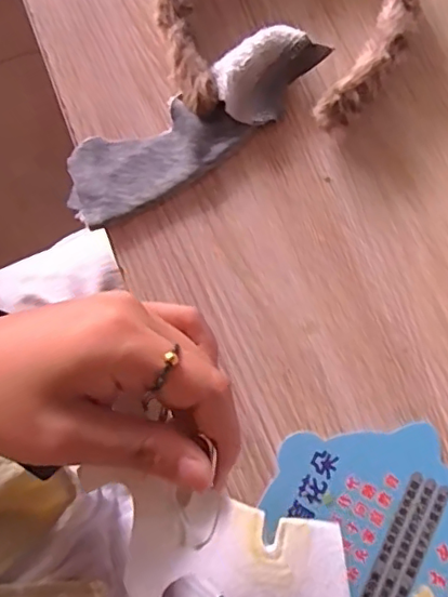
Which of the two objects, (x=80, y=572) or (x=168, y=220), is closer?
(x=168, y=220)

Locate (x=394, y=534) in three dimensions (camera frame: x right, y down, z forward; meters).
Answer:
(0.088, 0.122, 0.317)

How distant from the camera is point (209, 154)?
13.49 inches

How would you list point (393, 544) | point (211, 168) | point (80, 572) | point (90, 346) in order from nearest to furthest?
point (90, 346) < point (393, 544) < point (211, 168) < point (80, 572)

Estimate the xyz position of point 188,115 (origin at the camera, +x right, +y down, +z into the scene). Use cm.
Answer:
(-2.0, -10.6, 34.4)

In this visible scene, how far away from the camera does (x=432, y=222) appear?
35.2 cm

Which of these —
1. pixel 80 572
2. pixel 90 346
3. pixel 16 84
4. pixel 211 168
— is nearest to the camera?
pixel 90 346

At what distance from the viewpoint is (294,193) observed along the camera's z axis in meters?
0.350

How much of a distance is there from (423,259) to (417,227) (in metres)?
0.019

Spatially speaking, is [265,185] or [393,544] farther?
[265,185]

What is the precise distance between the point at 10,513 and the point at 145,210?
0.209 metres

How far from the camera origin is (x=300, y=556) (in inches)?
7.72

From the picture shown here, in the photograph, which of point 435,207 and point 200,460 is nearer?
point 200,460

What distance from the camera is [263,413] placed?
1.072 feet

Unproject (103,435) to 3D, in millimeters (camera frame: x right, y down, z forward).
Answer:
(-41, 47, 204)

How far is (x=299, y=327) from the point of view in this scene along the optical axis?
1.102 feet

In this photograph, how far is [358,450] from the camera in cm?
32.3

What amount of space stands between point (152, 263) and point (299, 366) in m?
0.100

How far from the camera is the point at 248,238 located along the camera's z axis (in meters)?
0.345

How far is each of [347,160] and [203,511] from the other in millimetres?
227

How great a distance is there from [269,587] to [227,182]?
0.221m

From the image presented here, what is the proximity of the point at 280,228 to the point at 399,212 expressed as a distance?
7.0cm

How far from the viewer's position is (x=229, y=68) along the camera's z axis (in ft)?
1.125
